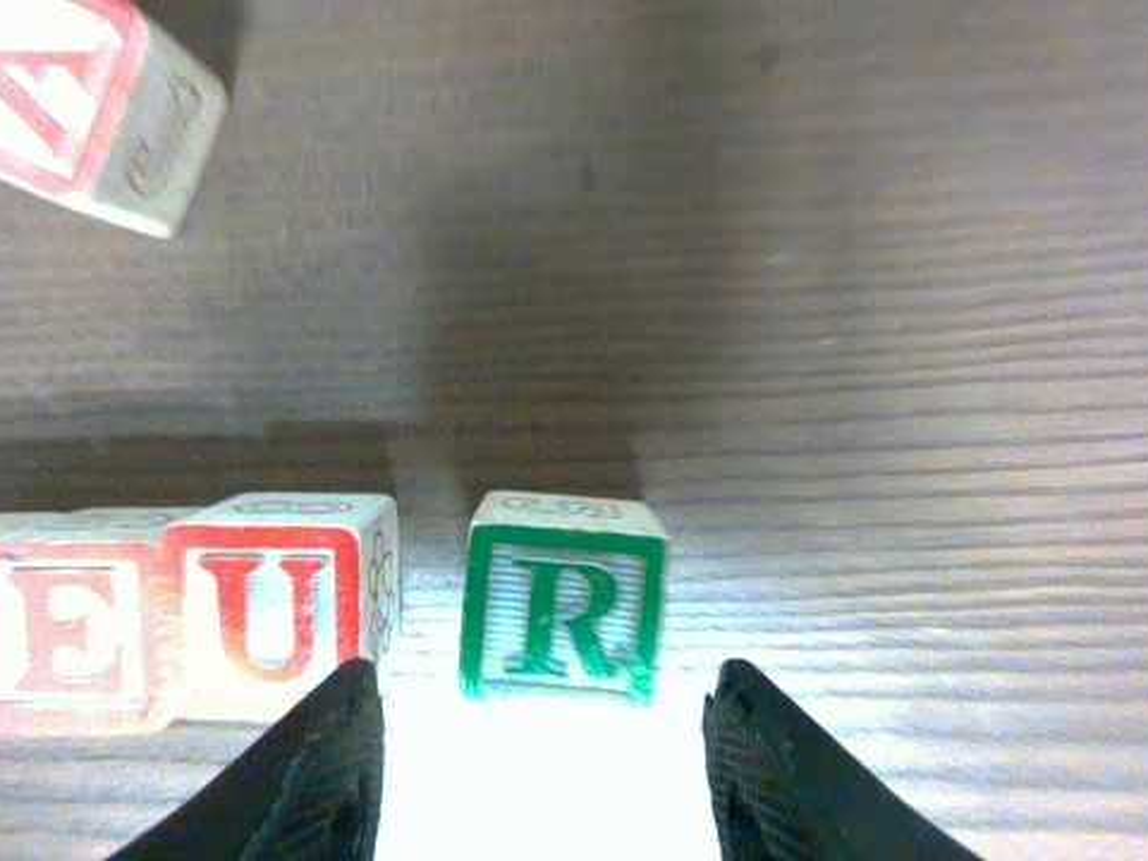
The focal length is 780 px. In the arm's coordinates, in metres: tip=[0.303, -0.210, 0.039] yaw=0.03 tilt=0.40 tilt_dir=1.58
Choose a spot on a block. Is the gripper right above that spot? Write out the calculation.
Block: pixel (565, 551)
Where the gripper would land: (528, 647)
Gap right in the image ~ 0.005 m
Gap up in the image ~ 0.015 m
Image right, in the arm's axes = (cos(yaw), sin(yaw)) = (cos(0.03), sin(0.03)) = (1.000, 0.030)
Image up, in the arm's axes = (-sin(yaw), cos(yaw)) = (-0.030, 1.000)
Move = gap right * image right + gap up * image up = 0.005 * (1.000, 0.030) + 0.015 * (-0.030, 1.000) = (0.005, 0.015) m
New position = tip + move = (0.303, -0.210) + (0.005, 0.015) = (0.308, -0.195) m
Length of the move = sqrt(0.005**2 + 0.015**2) = 0.016 m
Lined up (within 0.02 m)? 0.016 < 0.02, so yes
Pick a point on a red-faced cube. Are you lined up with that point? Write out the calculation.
Red-faced cube: pixel (77, 620)
Where the gripper would land: (528, 647)
Gap right in the image ~ -0.069 m
Gap up in the image ~ 0.003 m
Image right, in the arm's axes = (cos(yaw), sin(yaw)) = (cos(0.03), sin(0.03)) = (1.000, 0.030)
Image up, in the arm's axes = (-sin(yaw), cos(yaw)) = (-0.030, 1.000)
Move = gap right * image right + gap up * image up = -0.069 * (1.000, 0.030) + 0.003 * (-0.030, 1.000) = (-0.069, 0.001) m
New position = tip + move = (0.303, -0.210) + (-0.069, 0.001) = (0.234, -0.209) m
Length of the move = sqrt((-0.069)**2 + 0.001**2) = 0.069 m
Lined up (within 0.02 m)? 0.069 >= 0.02, so no
